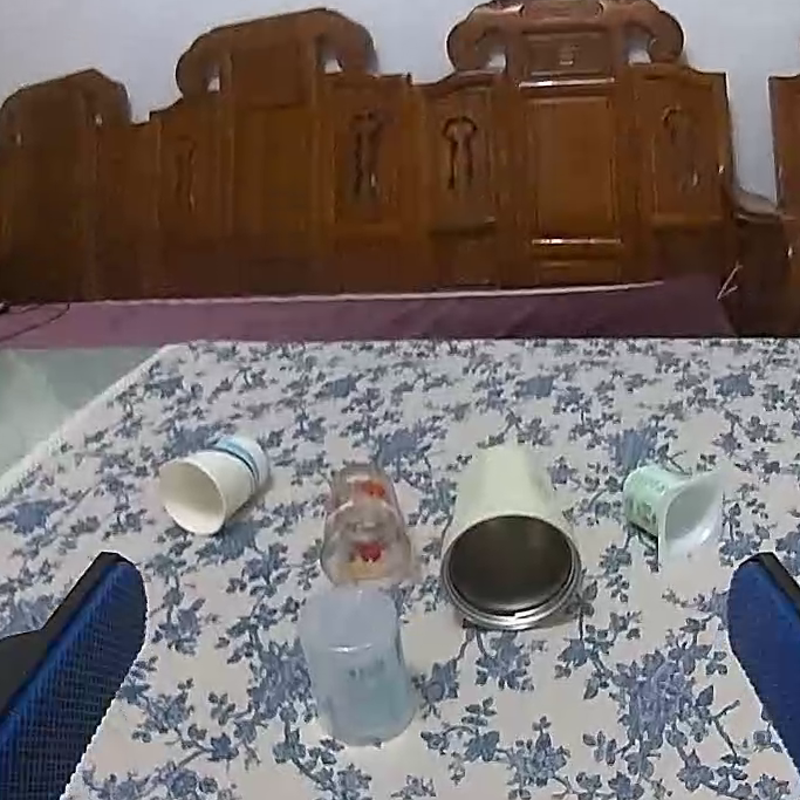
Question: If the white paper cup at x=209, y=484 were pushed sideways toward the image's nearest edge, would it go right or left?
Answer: left

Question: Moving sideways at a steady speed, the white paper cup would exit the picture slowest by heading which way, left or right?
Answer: right

